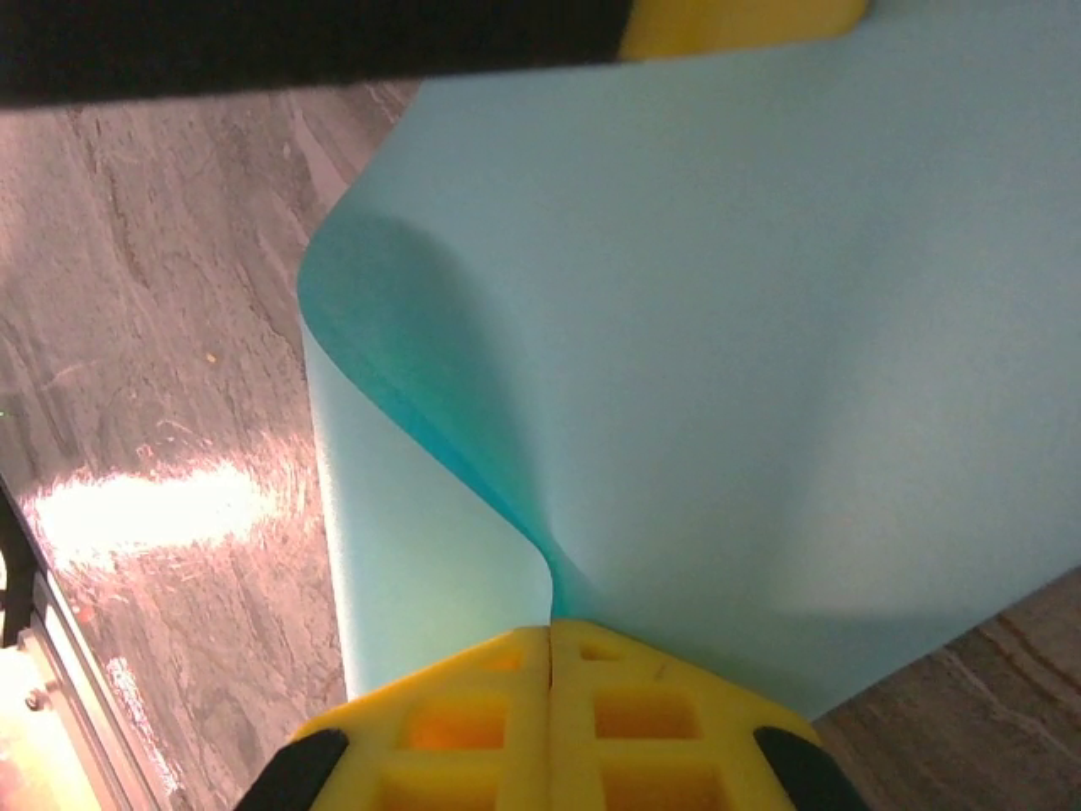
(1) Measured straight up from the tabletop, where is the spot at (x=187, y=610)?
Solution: The spot at (x=187, y=610) is 0.000 m above the tabletop.
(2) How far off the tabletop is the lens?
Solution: The lens's height over the tabletop is 0.075 m.
